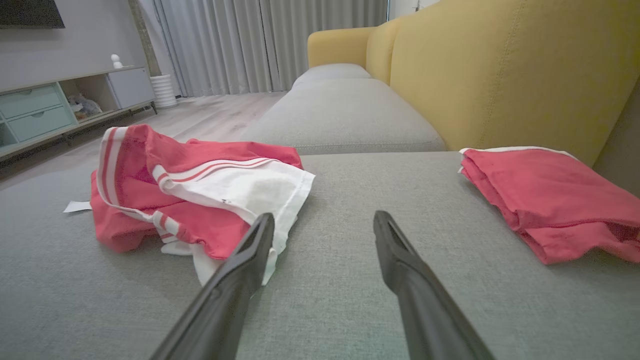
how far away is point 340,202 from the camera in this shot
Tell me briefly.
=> Point 340,202 sits about 11.3 inches away.
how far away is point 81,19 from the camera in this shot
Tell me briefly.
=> Point 81,19 sits about 83.3 inches away.
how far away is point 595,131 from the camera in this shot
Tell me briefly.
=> Point 595,131 sits about 19.4 inches away.
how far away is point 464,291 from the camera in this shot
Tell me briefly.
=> Point 464,291 sits about 7.3 inches away.
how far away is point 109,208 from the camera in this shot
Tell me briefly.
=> Point 109,208 sits about 8.8 inches away.
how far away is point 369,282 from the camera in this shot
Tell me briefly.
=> Point 369,282 sits about 7.7 inches away.
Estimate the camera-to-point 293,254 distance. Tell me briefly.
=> Looks like 8.7 inches.
